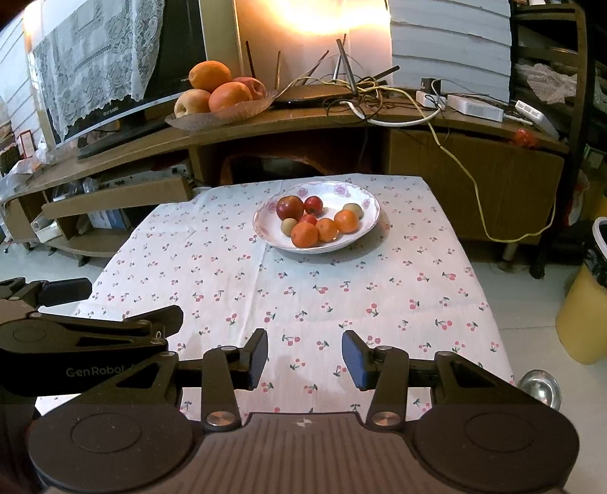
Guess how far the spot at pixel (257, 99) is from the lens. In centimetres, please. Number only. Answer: 51.6
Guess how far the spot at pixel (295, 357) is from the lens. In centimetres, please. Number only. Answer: 26.6
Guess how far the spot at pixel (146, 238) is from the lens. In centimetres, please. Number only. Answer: 46.3
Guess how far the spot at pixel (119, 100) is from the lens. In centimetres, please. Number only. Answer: 61.6
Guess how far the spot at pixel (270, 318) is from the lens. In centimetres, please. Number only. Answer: 30.7
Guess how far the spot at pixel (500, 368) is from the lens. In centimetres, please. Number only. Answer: 21.1
